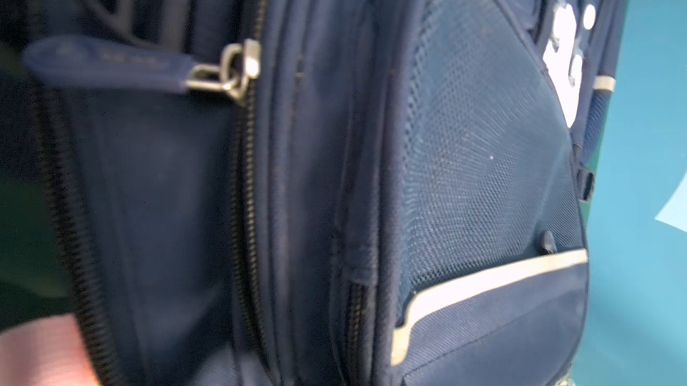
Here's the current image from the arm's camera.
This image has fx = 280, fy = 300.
* **fingertips nearer the zip slider @ <66, 60> or the grey reflective strip @ <474, 280>:** The grey reflective strip.
